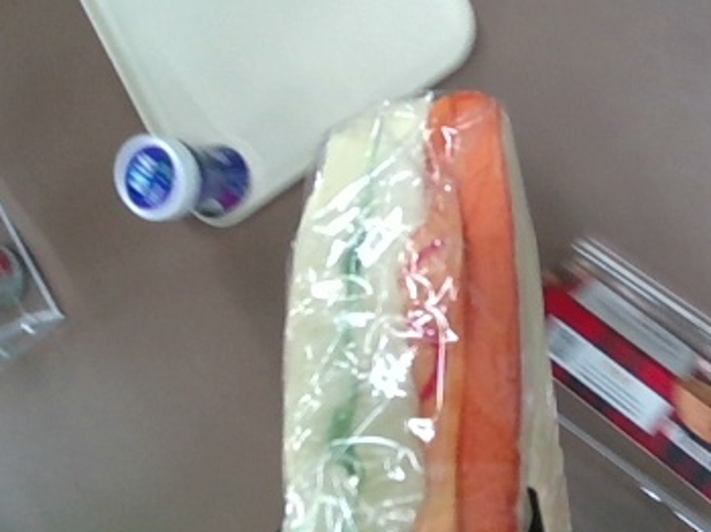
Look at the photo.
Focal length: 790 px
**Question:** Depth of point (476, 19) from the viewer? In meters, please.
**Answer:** 0.523 m

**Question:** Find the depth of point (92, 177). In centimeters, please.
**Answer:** 68.2 cm

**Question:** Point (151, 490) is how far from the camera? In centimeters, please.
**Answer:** 68.3 cm

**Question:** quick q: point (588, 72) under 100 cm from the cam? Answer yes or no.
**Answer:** yes

